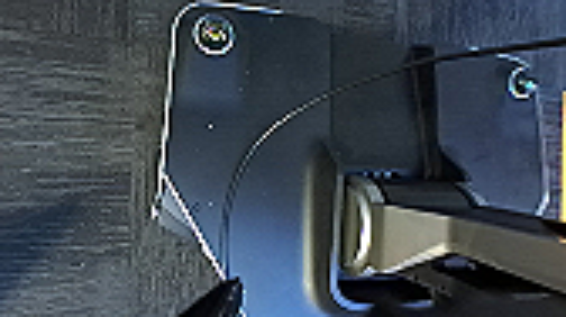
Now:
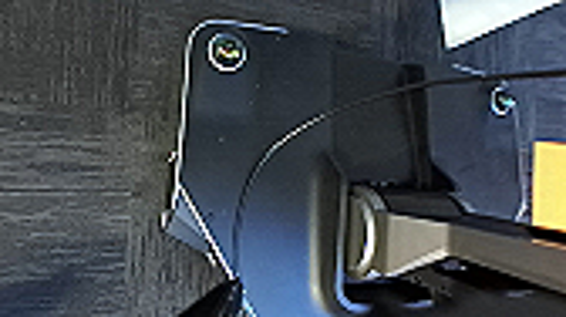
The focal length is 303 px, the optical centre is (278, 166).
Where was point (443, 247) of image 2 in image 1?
[442, 243]
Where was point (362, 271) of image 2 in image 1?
[358, 267]
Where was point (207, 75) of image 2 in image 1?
[193, 59]
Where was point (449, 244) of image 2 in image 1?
[450, 240]
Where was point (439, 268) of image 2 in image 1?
[440, 265]
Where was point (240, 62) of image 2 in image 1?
[229, 45]
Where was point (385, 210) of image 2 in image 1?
[383, 203]
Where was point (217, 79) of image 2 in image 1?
[204, 62]
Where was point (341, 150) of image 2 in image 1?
[341, 137]
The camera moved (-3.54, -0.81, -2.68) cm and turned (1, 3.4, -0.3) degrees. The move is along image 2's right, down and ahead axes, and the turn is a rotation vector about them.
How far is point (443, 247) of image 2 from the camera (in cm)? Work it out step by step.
Match in image 1: (442, 243)
Lens distortion: small
Corrected for the turn = (442, 243) rotated by (-1, -3.4, 0.3) degrees = (420, 247)
Parallax in x = 420 - 443 = -23 px
Pixels from centre = 420 - 278 = 142 px
Depth = (focal length * move right - pixels from centre * move ahead) / parallax = (303 * (-3.54) - 142 * (-2.68)) / (-23) = (-1072.62 - (-380.56)) / (-23) = -692.06 / (-23) = 30.1 cm
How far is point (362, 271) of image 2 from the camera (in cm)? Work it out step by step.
Match in image 1: (358, 267)
Lens distortion: small
Corrected for the turn = (358, 267) rotated by (-1, -3.4, 0.3) degrees = (339, 272)
Parallax in x = 339 - 362 = -23 px
Pixels from centre = 339 - 278 = 61 px
Depth = (focal length * move right - pixels from centre * move ahead) / parallax = (303 * (-3.54) - 61 * (-2.68)) / (-23) = (-1072.62 - (-163.48)) / (-23) = -909.14 / (-23) = 39.5 cm
